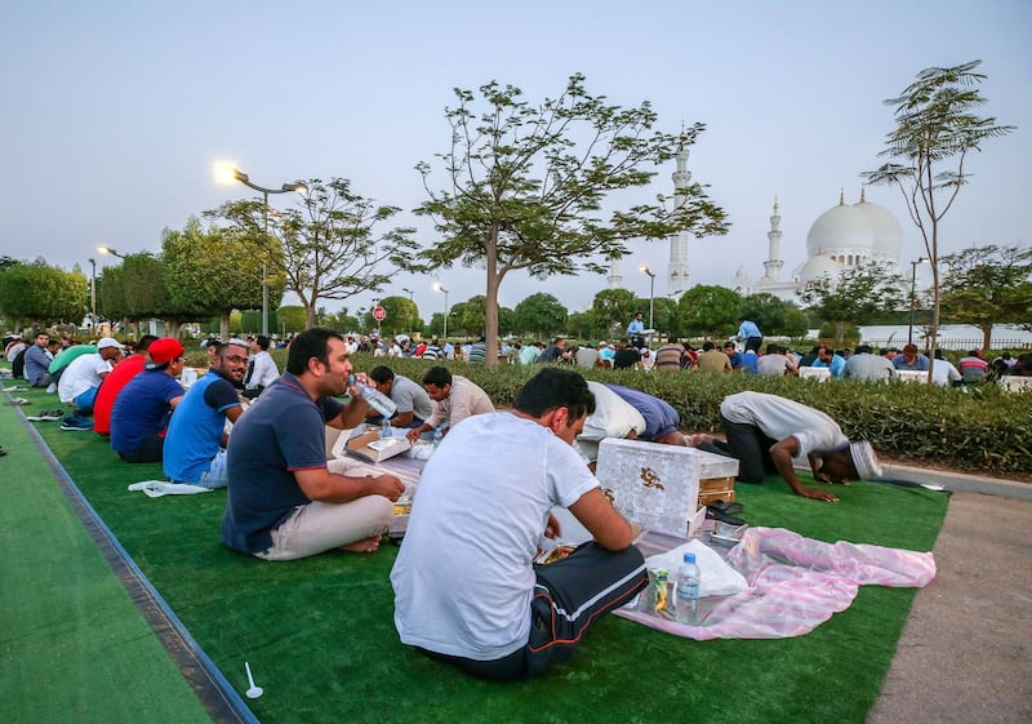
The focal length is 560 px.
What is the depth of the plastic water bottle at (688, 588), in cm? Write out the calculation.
Edges: (687, 552), (687, 624)
Actual size parallel to the image plane ≈ 39.2 cm
Size in pixels = 624 − 552 = 72 px
Distance from the camera = focal length × actual size ÷ size in pixels = 560 × 39.2 ÷ 72 = 304.9 cm
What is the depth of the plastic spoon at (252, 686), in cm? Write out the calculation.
Edges: (244, 663), (261, 696)
Actual size parallel to the image plane ≈ 15.6 cm
Size in pixels = √((261 − 244)² + (696 − 663)²) = 37 px
Distance from the camera = focal length × actual size ÷ size in pixels = 560 × 15.6 ÷ 37 = 236.1 cm
